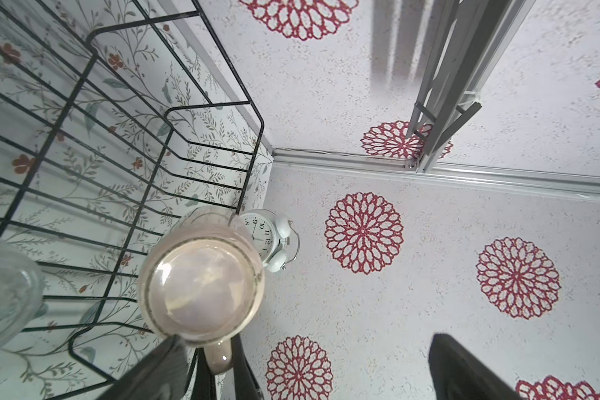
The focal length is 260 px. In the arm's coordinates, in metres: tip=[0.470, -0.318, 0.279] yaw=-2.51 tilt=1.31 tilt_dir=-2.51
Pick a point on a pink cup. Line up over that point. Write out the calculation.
Pink cup: pixel (201, 279)
Spot straight below the gripper: left of the picture
Offset right in the picture ≈ 0.057 m
Offset up in the picture ≈ -0.041 m
Picture right, in the arm's axes = (cos(yaw), sin(yaw)) = (cos(-2.51), sin(-2.51)) = (-0.807, -0.590)
Picture up, in the arm's axes = (-sin(yaw), cos(yaw)) = (0.590, -0.807)
Move = offset right * picture right + offset up * picture up = 0.057 * (-0.807, -0.590) + (-0.041) * (0.590, -0.807) = (-0.070, -0.001) m
Goal = tip + move = (0.470, -0.318) + (-0.070, -0.001) = (0.400, -0.319) m
Distance to move = sqrt((-0.070)^2 + (-0.001)^2) = 0.070 m
Lined up to begin with (within 0.02 m)? 0.070 >= 0.02, so no
